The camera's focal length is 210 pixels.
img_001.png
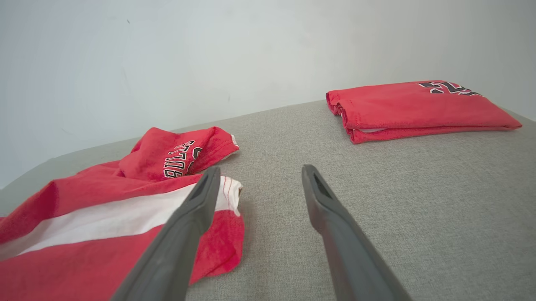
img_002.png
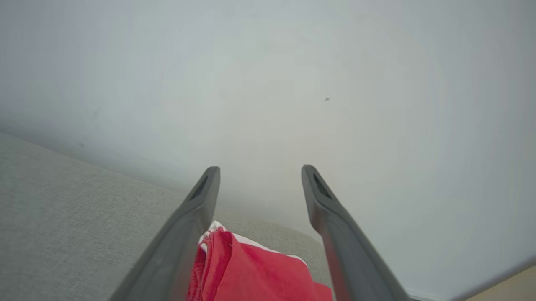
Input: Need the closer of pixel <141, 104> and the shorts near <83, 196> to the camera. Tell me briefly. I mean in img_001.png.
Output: The shorts near <83, 196>, by the look of it.
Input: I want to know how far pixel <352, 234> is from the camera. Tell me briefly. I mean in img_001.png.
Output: Maybe 71mm.
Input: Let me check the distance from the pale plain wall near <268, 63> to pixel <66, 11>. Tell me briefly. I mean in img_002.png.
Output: 321mm or so.
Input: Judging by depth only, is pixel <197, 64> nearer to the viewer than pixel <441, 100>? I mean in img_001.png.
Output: no
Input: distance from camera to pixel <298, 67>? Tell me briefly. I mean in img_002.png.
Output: I'd estimate 327mm.
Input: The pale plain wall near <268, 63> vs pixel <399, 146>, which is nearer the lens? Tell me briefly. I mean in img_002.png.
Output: The pale plain wall near <268, 63> is nearer.
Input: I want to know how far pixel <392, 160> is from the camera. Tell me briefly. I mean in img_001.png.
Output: Depth: 232mm.
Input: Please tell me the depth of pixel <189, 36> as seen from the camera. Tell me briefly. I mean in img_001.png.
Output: Looks like 514mm.
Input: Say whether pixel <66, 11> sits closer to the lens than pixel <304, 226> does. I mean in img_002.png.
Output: yes
